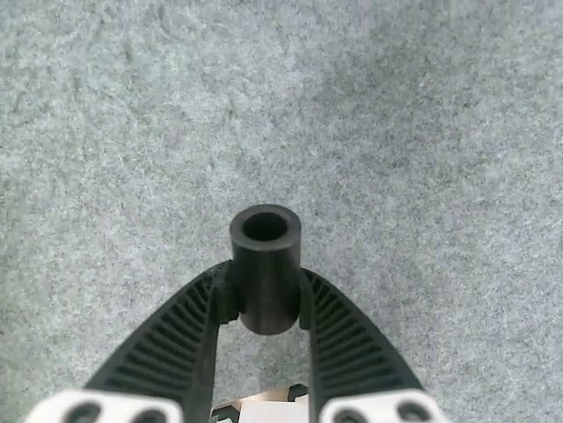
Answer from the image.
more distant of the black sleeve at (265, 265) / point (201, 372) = black sleeve at (265, 265)
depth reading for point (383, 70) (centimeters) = 24.3
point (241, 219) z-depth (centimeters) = 12.1
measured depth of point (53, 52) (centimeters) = 24.2
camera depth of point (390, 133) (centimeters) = 24.7
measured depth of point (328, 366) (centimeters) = 9.1
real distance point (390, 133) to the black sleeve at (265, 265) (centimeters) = 16.4
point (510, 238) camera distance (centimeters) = 25.4
